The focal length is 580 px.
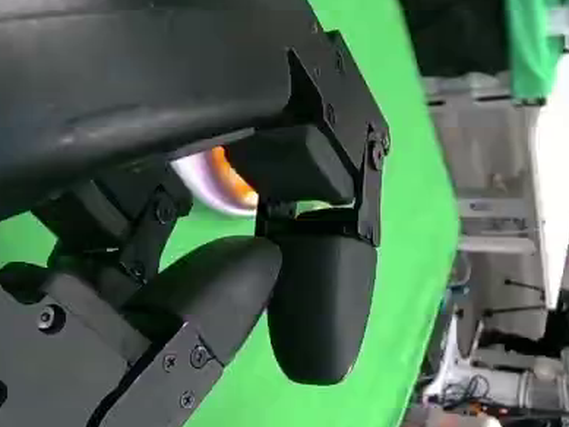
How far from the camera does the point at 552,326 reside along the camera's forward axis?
12.834 ft

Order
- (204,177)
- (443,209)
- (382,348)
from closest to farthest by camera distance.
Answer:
(204,177), (382,348), (443,209)

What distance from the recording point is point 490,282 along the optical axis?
407.3 centimetres

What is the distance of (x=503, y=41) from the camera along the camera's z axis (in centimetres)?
104.4

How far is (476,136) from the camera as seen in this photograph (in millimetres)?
3557

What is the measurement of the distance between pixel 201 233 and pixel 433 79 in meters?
0.887

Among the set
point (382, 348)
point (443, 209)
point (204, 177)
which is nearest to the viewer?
point (204, 177)

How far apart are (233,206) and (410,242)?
1.276 feet

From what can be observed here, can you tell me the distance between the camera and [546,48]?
1.050 meters

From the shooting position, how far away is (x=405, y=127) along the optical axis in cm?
72.4

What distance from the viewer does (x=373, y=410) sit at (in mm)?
642

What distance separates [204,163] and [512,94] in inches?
34.90

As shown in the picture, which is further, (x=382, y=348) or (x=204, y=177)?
(x=382, y=348)

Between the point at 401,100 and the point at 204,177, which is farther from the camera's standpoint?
the point at 401,100

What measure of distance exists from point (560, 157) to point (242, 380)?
1264 mm

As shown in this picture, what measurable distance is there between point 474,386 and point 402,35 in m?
2.745

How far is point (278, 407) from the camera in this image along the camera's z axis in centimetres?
48.5

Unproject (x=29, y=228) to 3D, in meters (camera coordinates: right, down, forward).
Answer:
(-0.131, 0.008, 0.300)

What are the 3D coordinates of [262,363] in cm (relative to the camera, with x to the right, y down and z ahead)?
(-1.8, 12.4, 46.8)

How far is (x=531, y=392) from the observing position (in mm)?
3550

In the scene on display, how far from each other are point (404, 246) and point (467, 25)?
53.5 cm

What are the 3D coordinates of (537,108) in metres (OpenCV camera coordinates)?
(0.507, -0.209, 1.161)

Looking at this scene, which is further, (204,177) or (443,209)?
(443,209)
